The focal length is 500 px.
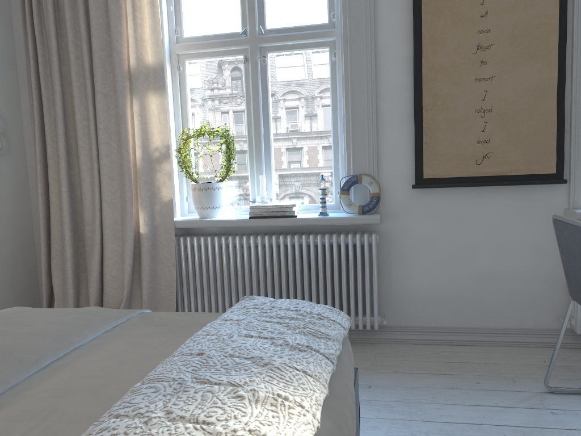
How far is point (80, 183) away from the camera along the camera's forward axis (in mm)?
2933

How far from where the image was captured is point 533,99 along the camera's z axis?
8.59 feet

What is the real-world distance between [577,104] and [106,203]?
2605 millimetres

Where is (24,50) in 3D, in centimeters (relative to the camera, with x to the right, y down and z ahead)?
(-169, -112, 318)

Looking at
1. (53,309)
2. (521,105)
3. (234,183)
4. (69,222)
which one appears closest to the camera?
(53,309)

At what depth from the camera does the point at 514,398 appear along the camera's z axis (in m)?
2.17

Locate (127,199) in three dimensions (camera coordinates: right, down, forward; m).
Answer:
(-0.92, -0.16, 2.84)

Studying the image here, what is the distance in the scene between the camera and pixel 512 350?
272cm

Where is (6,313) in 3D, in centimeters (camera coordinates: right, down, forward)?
(-97, 29, 172)

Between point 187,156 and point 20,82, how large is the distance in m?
1.18

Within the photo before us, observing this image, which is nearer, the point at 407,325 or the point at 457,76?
the point at 457,76

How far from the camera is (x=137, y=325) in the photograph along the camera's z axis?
1.62 m

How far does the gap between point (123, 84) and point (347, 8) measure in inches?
51.3

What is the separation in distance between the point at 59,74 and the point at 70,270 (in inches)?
44.3

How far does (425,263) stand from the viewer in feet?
9.40

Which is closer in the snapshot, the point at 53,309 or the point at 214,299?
the point at 53,309

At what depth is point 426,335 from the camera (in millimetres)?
2882

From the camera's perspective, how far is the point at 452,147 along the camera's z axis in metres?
2.73

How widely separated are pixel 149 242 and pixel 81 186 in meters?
0.52

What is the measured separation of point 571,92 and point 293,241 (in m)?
1.66

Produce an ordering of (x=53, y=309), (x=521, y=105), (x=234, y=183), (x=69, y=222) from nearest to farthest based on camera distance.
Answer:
(x=53, y=309), (x=521, y=105), (x=69, y=222), (x=234, y=183)

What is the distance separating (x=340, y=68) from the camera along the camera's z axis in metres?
2.89
